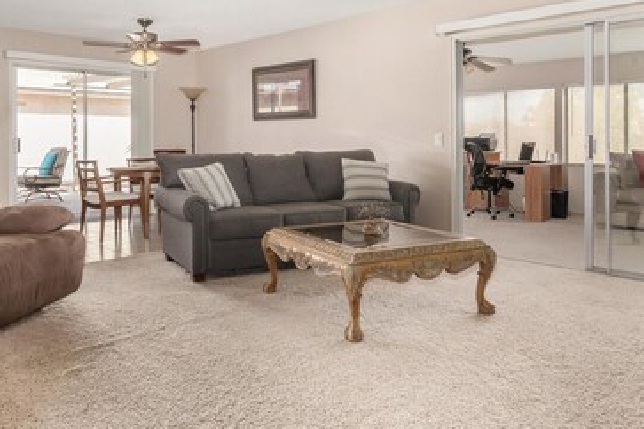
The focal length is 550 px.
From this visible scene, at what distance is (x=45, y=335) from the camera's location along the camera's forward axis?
9.21 feet

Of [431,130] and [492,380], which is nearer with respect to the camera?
[492,380]

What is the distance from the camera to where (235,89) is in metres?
7.53

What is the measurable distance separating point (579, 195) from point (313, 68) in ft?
13.8

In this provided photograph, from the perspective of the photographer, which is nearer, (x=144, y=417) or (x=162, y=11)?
(x=144, y=417)

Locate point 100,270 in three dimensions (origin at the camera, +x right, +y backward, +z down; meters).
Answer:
(-1.74, -4.22, 0.44)

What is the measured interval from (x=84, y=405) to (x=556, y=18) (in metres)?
4.44

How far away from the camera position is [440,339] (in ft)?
9.88

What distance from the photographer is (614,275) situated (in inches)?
184

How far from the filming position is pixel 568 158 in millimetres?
8732

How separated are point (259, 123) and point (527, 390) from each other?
17.8 ft

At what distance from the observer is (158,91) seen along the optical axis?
7.65 metres

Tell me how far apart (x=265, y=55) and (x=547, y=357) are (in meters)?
5.32

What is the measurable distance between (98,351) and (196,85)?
6.02 metres

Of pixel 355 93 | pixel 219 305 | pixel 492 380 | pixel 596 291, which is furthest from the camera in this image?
pixel 355 93

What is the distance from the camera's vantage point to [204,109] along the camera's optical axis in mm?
7989

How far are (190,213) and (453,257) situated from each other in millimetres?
1814

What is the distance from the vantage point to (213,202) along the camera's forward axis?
13.9 feet

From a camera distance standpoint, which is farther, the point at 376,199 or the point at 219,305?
the point at 376,199

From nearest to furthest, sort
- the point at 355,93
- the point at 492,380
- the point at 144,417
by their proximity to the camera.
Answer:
the point at 144,417 → the point at 492,380 → the point at 355,93

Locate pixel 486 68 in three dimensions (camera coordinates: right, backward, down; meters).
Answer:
(2.06, -7.13, -1.88)

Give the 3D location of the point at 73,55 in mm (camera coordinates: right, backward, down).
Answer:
(-3233, -6657, -2059)

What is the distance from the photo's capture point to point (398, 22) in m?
5.61
